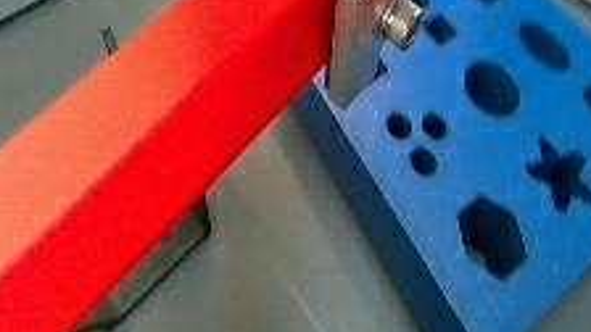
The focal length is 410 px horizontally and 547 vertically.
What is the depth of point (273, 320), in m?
0.284
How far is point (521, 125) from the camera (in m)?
0.303
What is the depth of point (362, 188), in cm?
29.9
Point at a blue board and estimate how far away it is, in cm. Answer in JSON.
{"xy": [484, 164], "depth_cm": 28.7}
